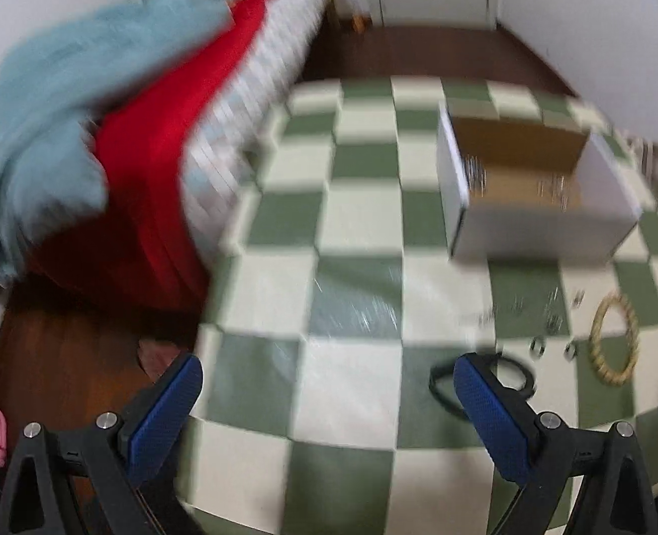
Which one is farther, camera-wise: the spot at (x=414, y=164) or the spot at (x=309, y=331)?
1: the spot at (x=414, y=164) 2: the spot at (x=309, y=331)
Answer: 1
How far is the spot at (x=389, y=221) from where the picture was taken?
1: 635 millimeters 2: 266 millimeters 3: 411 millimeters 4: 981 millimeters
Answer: 2
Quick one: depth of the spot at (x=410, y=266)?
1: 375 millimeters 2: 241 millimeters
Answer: 2
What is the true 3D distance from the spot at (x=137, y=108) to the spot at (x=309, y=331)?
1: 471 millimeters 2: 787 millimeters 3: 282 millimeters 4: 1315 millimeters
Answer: 1
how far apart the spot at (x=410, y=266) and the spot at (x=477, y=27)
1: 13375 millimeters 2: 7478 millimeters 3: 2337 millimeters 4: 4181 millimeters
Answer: 3
